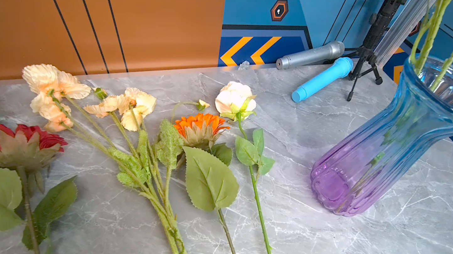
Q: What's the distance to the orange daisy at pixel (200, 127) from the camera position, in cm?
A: Its depth is about 30.4 centimetres.
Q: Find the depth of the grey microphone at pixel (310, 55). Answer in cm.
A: Maybe 56.7 centimetres.
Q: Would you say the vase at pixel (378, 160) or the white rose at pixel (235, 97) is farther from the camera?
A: The white rose is the farther one.
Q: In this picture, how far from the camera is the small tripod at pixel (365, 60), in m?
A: 0.544 metres.
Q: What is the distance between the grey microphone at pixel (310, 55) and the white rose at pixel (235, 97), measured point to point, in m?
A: Roughly 0.306 metres in a straight line.
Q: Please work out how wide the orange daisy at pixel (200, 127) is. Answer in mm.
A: My estimate is 63 millimetres.
